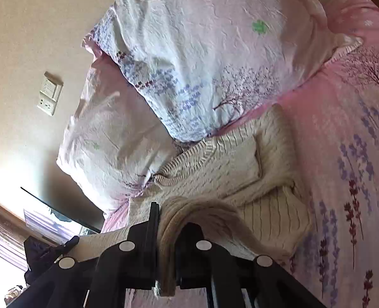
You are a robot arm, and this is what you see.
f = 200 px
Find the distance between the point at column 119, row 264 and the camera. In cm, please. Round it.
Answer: It's roughly 6cm from the lens.
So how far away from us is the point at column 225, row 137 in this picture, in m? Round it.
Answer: About 0.40m from the camera.
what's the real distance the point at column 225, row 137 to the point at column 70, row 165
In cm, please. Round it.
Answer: roughly 53cm
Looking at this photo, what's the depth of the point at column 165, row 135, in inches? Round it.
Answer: That's 19in.
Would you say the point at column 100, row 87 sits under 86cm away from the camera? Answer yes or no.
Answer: Yes
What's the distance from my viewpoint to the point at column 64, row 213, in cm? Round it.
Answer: It's roughly 97cm from the lens.
